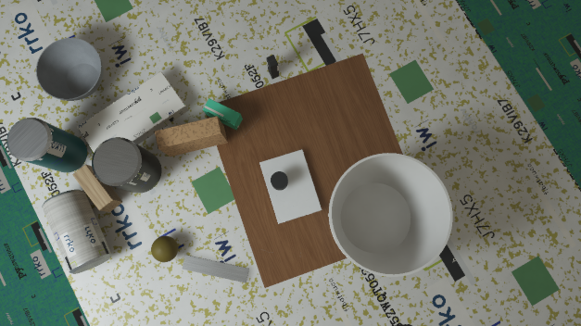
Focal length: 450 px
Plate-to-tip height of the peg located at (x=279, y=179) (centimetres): 2.7 cm
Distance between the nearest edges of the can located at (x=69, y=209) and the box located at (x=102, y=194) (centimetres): 0.5 cm
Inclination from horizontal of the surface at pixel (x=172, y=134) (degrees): 0 deg
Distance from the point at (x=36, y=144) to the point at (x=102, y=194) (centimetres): 12.2 cm
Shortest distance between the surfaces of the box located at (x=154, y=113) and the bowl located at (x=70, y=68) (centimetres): 3.1 cm
